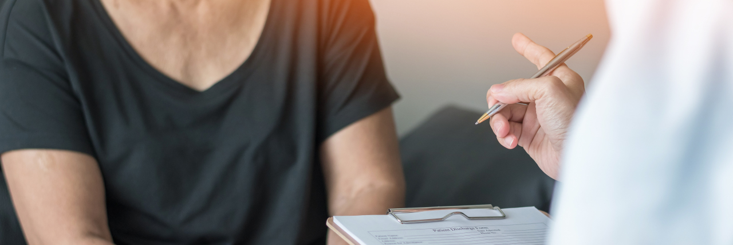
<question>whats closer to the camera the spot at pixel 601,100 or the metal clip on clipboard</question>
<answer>spot at pixel 601,100</answer>
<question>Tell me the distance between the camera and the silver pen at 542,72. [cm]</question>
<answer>62.9</answer>
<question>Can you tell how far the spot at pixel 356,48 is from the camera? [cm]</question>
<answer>87.8</answer>
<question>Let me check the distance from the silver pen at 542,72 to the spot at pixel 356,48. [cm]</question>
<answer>31.7</answer>
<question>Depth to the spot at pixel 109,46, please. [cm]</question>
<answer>76.5</answer>
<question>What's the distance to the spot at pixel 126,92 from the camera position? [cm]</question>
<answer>76.8</answer>
